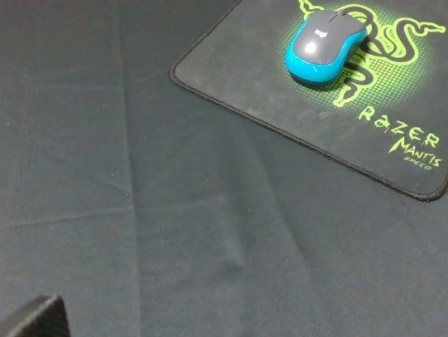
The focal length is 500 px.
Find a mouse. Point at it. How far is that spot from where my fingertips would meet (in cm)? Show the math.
Where the fingertips would meet: pixel (271, 324), depth ≈ 12.4 cm
Mouse: pixel (325, 39), depth ≈ 44.4 cm
Forward = object depth - fingertip depth = 44.4 - 12.4 = 32.0 cm
Right of the fingertips ≈ 5.6 cm
Down from the fingertips ≈ -17.3 cm
Distance = √(forward² + right² + down²) = √(32.0² + 5.6² + (-17.3)²) = 36.8 cm
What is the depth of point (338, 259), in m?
0.372
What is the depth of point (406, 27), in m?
0.506
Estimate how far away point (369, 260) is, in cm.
37.2
